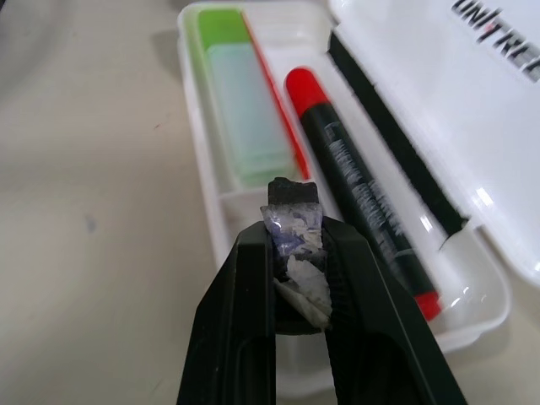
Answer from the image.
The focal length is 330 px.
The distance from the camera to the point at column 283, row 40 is 0.209m.
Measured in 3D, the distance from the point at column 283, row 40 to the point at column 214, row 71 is 0.071m.
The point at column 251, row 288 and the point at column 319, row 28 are 0.195m apart.
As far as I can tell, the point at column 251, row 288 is 0.063m from the camera.
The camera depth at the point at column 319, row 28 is 0.207m.
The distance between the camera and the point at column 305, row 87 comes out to 0.160m.
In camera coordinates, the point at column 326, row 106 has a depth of 0.152m.
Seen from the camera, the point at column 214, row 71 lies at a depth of 0.161m.
